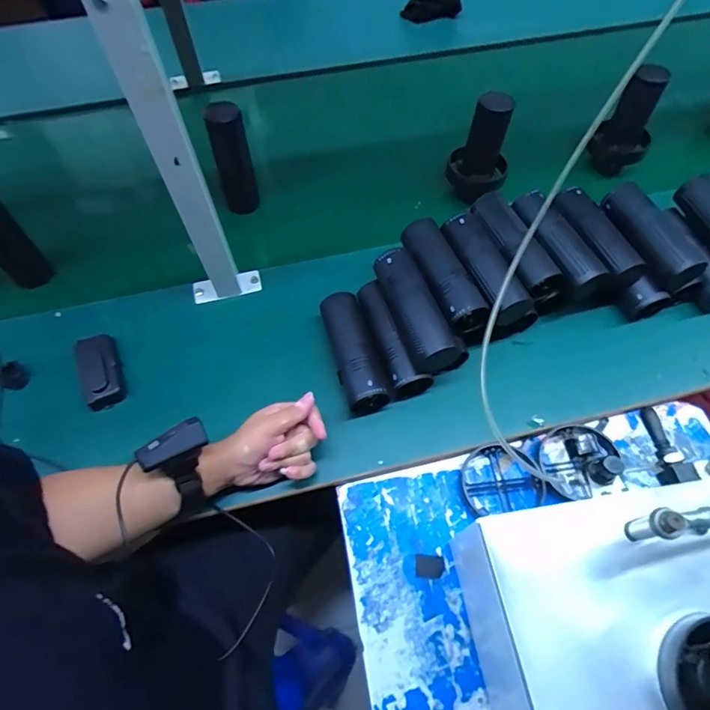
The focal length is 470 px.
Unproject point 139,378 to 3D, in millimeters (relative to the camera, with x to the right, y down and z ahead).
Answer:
(-298, 33, 644)

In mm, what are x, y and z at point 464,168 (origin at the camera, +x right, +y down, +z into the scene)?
(186, -316, 789)

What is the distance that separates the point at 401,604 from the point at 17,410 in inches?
22.01

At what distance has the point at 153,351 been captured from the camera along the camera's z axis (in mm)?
658

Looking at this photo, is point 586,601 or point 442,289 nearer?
point 586,601

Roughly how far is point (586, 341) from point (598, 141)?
417 millimetres

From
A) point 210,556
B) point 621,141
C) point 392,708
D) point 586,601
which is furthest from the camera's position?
point 621,141

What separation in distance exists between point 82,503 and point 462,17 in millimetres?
1276

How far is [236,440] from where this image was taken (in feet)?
1.714

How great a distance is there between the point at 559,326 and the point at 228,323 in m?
0.483

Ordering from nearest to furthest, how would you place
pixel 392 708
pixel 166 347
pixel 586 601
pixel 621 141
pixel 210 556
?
1. pixel 586 601
2. pixel 392 708
3. pixel 210 556
4. pixel 166 347
5. pixel 621 141

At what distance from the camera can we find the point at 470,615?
0.517 metres

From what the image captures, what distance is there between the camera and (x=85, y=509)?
1.490ft

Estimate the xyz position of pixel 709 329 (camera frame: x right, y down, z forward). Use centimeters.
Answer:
(52.4, -3.8, 68.7)

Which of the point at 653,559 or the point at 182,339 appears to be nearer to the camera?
the point at 653,559

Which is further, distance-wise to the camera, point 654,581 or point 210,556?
point 210,556

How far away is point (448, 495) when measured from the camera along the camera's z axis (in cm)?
57.8

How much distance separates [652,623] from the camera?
1.223ft

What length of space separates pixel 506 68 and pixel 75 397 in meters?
1.244

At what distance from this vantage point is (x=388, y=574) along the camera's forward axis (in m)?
0.537

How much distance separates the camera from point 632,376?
2.117 ft

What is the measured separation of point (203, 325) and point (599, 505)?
547 mm

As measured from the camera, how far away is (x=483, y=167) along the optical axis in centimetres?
78.5
